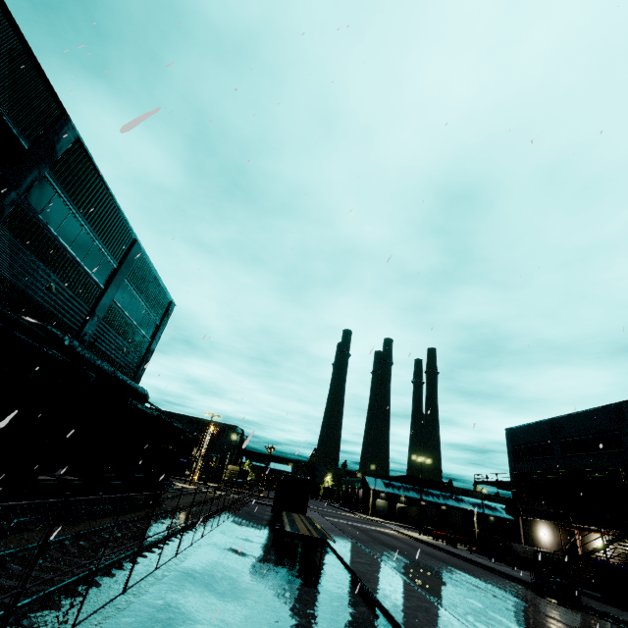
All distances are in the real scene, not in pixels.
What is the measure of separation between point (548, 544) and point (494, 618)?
30.7 metres

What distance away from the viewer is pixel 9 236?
12.6m

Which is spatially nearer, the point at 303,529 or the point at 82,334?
the point at 303,529

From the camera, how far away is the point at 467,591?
16172mm

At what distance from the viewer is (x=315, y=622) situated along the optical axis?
8.95 meters

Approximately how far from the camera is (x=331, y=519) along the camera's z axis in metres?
43.0

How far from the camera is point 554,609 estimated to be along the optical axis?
1612 cm

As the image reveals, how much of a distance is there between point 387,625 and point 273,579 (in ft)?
14.5

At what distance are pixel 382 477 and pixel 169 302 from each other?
70.8 meters

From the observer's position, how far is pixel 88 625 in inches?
227

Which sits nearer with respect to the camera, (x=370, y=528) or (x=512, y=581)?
(x=512, y=581)

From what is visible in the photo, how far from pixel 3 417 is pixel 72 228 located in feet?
36.1

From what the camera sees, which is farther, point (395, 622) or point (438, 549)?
point (438, 549)

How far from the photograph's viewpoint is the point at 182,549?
39.3 ft

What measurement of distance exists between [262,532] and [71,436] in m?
15.3

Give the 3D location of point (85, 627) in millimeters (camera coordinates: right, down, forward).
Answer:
(-4132, 5679, 5688)

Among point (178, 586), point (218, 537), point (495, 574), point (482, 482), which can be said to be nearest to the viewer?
point (178, 586)

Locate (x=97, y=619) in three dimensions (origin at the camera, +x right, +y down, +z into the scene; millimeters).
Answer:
(-4134, 5841, 6000)

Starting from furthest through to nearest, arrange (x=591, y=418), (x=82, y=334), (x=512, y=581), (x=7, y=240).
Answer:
1. (x=591, y=418)
2. (x=512, y=581)
3. (x=82, y=334)
4. (x=7, y=240)

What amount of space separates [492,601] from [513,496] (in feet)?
102

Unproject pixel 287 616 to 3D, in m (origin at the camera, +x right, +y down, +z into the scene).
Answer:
(-0.77, 8.62, 8.95)

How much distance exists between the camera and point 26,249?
44.2ft

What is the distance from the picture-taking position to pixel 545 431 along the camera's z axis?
37.1m
